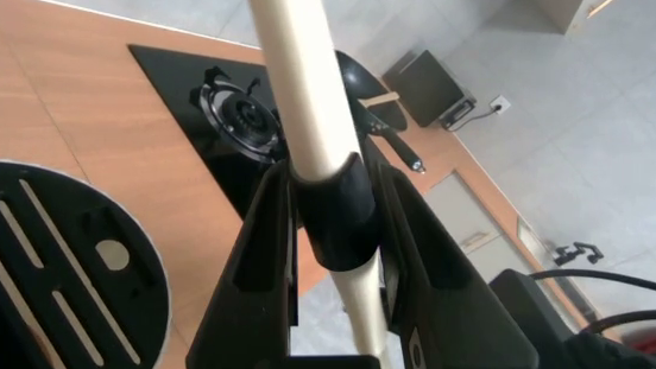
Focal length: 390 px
**Question:** Verify: the point at (118, 105) has smaller depth from the camera than the point at (399, 30). Write 1 for yes and 0 for no.
**Answer:** 1

**Question:** Verify: the point at (575, 42) has smaller depth from the camera than the point at (63, 39). Write 1 for yes and 0 for no.
**Answer:** 0

**Question:** Verify: the point at (107, 80) has smaller depth from the camera than the point at (144, 300). Write 1 for yes and 0 for no.
**Answer:** 0

**Question:** The point at (183, 272): less than 20 centimeters from camera? Write 1 for yes and 0 for no.
**Answer:** 0

**Question:** distance the point at (107, 80) and the point at (63, 39)
**Answer:** About 8.1 centimeters apart.

